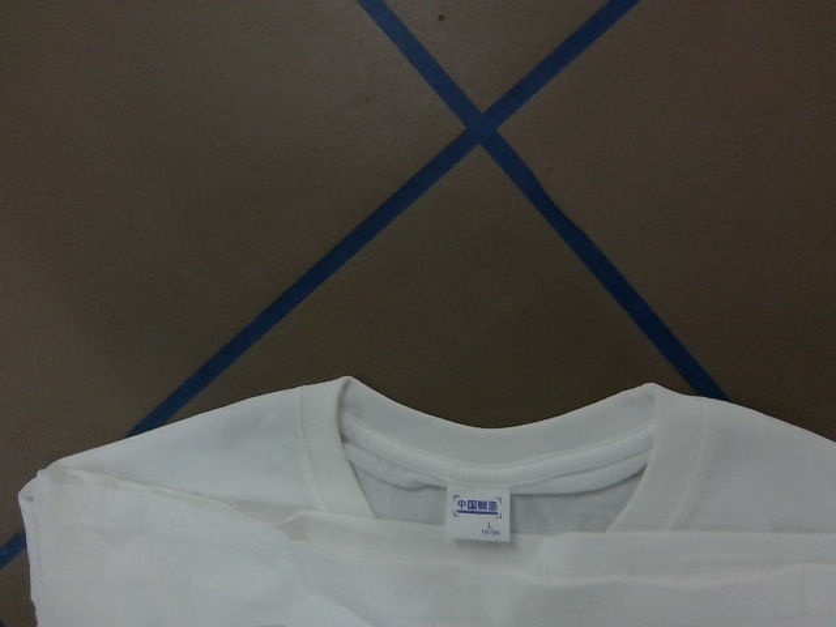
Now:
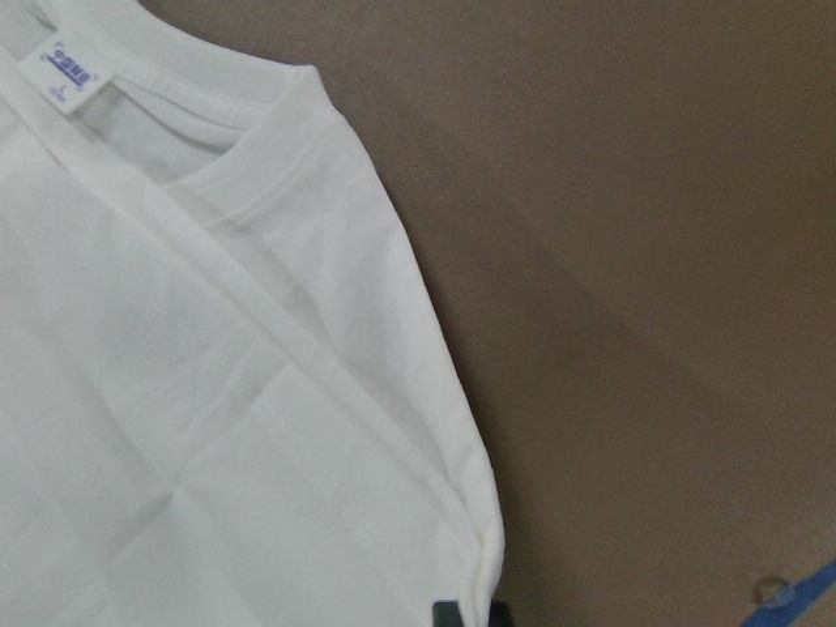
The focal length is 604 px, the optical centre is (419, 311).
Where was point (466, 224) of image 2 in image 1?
out of view
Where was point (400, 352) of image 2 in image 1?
out of view
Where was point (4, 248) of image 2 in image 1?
out of view
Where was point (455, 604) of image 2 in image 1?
out of view
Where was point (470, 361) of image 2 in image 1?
out of view
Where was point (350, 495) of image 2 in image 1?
out of view
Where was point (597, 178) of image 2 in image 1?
out of view
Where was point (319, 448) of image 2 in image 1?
out of view
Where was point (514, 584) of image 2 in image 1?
out of view
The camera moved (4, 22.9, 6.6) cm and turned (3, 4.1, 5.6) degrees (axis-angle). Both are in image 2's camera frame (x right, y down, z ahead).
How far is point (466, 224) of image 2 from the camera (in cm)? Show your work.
Same point in image 1: out of view, so can't triangulate
Depth ≈ 21.5 cm
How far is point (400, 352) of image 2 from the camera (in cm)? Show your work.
Same point in image 1: out of view, so can't triangulate
Depth ≈ 20.1 cm
